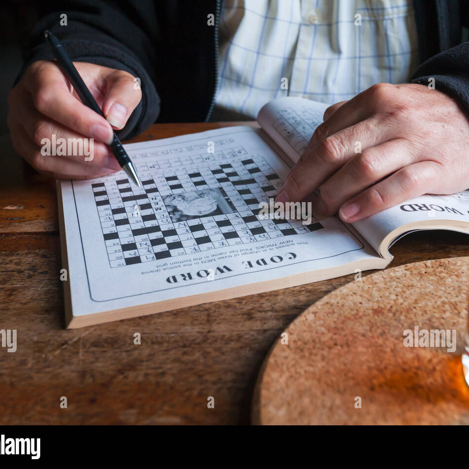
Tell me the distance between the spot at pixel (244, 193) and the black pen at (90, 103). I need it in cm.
10.8 cm
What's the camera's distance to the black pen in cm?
40.7 cm
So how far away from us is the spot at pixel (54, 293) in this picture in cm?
31.2 cm
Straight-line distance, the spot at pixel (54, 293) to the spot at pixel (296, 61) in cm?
32.8 cm
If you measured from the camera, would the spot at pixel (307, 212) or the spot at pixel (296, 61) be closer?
The spot at pixel (307, 212)
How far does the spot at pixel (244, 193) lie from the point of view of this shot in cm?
38.4 cm
